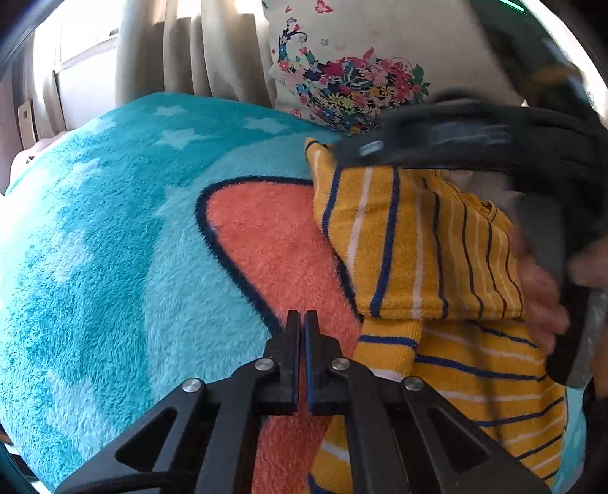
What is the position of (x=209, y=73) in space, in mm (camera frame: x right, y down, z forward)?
(-159, -315, 288)

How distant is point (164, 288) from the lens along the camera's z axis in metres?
0.111

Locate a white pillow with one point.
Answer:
[380,57]

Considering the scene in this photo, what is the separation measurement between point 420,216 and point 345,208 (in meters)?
0.049

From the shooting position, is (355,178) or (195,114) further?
(195,114)

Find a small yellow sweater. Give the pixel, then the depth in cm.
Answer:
(426, 243), 12.4 cm

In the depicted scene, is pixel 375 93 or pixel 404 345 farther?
pixel 375 93

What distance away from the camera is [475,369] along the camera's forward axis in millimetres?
112

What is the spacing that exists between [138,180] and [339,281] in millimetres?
178

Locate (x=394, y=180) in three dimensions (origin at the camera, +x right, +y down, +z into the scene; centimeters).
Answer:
(6.0, -4.8, 13.7)

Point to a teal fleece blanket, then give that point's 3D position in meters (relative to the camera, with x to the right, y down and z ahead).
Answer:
(114, 236), at (-0.125, -0.013, 0.119)

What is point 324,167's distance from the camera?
0.155 meters

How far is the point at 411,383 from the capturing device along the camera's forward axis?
6.2 centimetres

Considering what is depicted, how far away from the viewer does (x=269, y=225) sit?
0.511ft

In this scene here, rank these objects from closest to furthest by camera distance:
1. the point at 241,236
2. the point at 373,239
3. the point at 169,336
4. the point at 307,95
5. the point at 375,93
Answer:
the point at 169,336 → the point at 373,239 → the point at 241,236 → the point at 375,93 → the point at 307,95

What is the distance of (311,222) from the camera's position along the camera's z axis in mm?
167

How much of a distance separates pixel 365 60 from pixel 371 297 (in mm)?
234

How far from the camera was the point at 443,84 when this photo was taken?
0.523ft

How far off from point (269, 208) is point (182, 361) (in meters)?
0.117

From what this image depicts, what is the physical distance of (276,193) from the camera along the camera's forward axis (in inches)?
6.97
